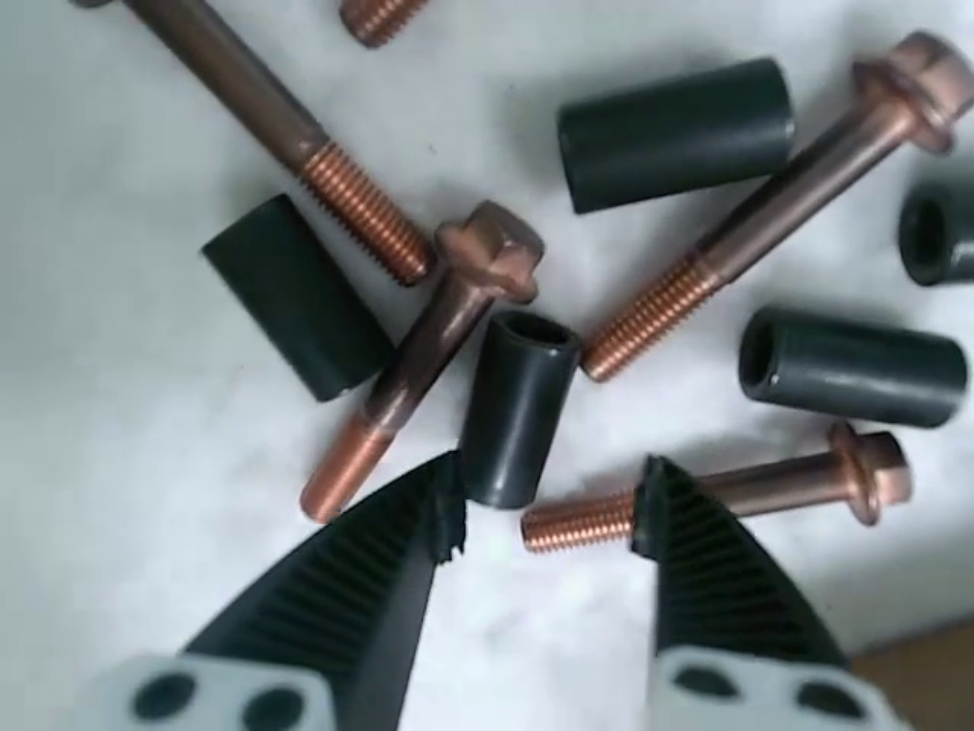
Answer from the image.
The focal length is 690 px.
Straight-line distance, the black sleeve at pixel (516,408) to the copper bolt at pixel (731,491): 4.6 centimeters.
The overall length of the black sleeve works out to 3.8 centimeters.
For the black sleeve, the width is 1.7 centimeters.
